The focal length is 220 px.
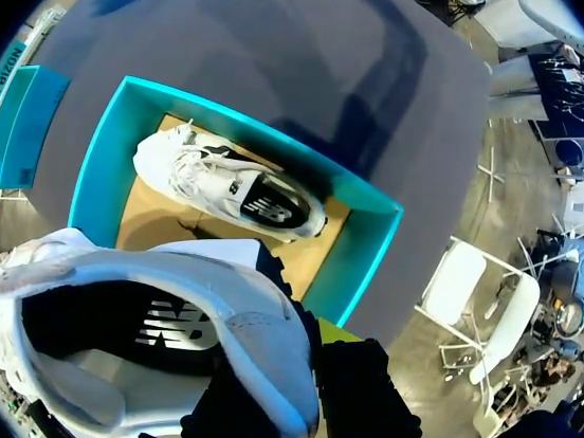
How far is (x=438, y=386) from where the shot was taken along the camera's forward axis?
1.45 m

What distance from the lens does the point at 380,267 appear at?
1.244 ft

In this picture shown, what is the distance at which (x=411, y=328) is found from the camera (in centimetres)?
129.7

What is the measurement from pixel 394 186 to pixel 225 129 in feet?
0.95

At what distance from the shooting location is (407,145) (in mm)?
362

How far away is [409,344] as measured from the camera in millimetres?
1315

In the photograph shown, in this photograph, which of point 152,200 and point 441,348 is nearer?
point 152,200

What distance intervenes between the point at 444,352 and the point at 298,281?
2.04 metres

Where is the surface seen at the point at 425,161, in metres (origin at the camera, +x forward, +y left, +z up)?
(0.369, -0.258, 0.117)

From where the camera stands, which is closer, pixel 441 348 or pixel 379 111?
pixel 379 111

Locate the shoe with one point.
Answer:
(124, 334)

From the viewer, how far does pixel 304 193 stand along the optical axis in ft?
0.82

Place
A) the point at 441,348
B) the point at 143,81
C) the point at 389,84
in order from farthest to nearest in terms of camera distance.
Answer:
the point at 441,348, the point at 389,84, the point at 143,81

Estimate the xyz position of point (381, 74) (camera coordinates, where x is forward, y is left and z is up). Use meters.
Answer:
(0.343, -0.168, 0.285)

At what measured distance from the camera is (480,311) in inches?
54.59

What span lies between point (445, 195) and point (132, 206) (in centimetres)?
59.7

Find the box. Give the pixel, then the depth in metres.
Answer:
(361, 270), 0.241 metres

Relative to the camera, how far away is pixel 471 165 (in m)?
0.38

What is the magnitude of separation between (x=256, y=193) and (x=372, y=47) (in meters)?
0.38
